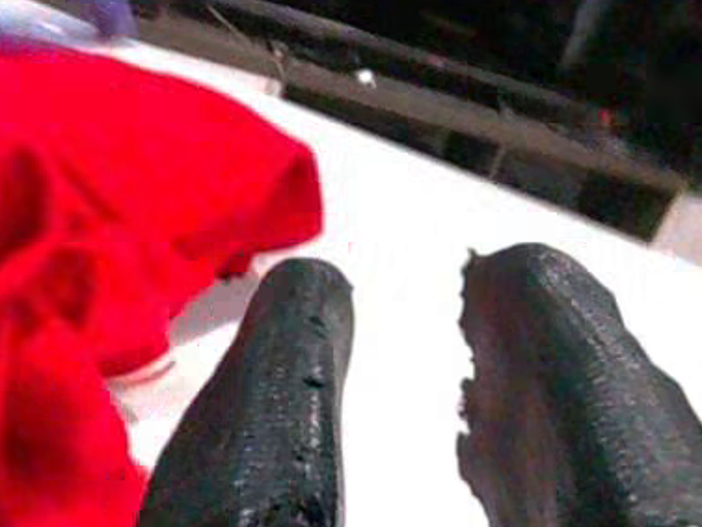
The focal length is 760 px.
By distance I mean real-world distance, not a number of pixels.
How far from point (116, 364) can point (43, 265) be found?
0.05m

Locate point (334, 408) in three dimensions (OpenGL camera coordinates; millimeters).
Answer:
(-2, -14, -72)

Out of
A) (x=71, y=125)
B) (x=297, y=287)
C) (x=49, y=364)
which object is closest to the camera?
(x=297, y=287)

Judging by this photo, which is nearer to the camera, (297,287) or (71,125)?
(297,287)

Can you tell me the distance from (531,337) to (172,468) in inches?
1.50

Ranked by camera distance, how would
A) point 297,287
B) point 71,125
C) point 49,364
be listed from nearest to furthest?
1. point 297,287
2. point 49,364
3. point 71,125

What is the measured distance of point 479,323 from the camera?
0.09m

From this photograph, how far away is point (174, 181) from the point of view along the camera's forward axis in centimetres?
32.2

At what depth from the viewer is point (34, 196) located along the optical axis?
0.750ft

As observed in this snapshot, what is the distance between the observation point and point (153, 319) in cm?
27.0

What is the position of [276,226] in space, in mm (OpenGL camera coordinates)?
(-36, 18, -360)

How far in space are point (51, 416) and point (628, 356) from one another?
18.0 centimetres

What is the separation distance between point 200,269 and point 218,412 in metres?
0.27

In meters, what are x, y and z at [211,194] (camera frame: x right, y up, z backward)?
(-0.061, 0.030, -0.327)

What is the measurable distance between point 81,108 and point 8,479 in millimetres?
168

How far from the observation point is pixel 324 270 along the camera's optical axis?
0.314 feet

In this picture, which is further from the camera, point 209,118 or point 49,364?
point 209,118

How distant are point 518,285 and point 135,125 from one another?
270 mm

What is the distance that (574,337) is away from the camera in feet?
0.24

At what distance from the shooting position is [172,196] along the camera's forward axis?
32.1 cm

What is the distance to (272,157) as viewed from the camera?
335mm

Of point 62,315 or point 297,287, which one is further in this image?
point 62,315

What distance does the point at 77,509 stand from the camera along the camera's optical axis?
214mm
